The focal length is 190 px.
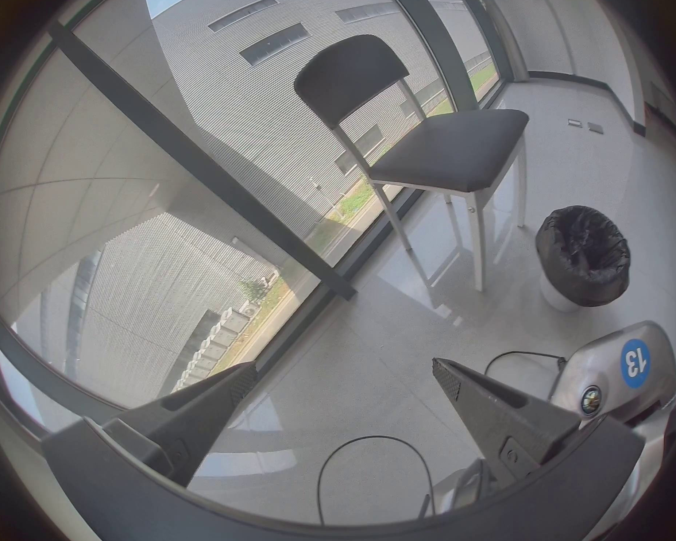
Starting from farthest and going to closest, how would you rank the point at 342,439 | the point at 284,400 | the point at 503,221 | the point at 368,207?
the point at 368,207, the point at 284,400, the point at 503,221, the point at 342,439

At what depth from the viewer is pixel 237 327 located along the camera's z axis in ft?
2.568

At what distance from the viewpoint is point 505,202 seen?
63.0 centimetres

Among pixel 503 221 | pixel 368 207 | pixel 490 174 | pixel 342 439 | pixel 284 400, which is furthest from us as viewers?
pixel 368 207

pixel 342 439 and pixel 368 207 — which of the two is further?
pixel 368 207

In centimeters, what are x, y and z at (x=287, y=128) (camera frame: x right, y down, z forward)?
(-19.3, -54.0, 60.1)

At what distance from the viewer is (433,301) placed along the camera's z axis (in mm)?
629

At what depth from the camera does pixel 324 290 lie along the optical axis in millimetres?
889

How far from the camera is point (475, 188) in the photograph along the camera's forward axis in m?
0.271

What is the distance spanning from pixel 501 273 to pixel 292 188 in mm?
837

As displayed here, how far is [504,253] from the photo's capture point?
21.53 inches

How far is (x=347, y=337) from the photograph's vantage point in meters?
0.750

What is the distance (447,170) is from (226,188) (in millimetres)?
537

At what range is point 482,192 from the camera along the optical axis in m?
0.291

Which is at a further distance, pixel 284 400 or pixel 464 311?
pixel 284 400

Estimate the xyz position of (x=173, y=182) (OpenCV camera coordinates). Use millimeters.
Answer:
(-508, -273, 433)

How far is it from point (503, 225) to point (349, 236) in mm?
698

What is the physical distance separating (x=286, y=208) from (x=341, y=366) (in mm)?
662

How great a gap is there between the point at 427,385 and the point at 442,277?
0.386 metres

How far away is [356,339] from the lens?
28.62 inches

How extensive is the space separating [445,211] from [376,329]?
63.6 cm

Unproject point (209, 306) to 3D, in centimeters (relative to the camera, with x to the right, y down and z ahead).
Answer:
(-53.2, 15.1, 68.1)

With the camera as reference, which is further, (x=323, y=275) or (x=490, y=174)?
(x=323, y=275)
